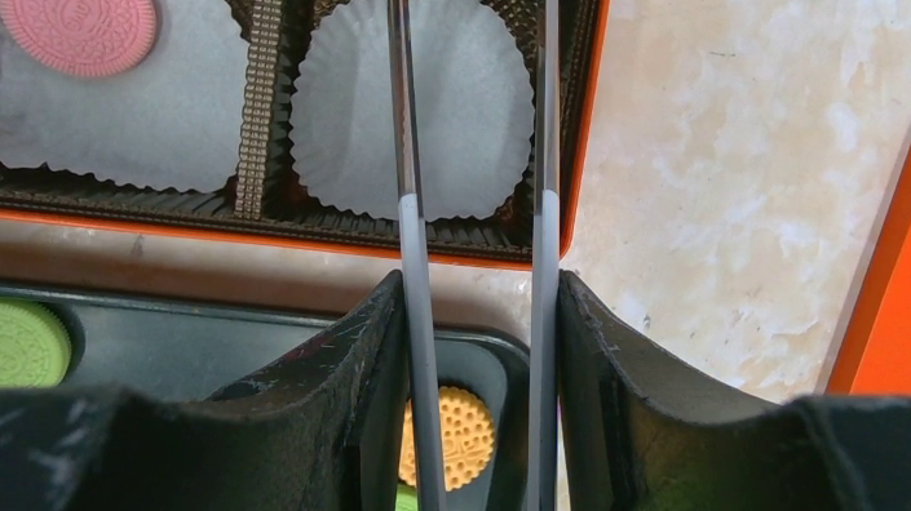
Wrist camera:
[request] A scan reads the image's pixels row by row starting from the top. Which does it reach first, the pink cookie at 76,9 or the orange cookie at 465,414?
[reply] The pink cookie.
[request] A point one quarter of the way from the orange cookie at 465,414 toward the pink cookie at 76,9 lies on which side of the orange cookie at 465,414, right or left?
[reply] Left.
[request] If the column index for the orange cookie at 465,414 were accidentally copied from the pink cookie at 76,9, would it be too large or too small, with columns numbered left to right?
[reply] Too small.
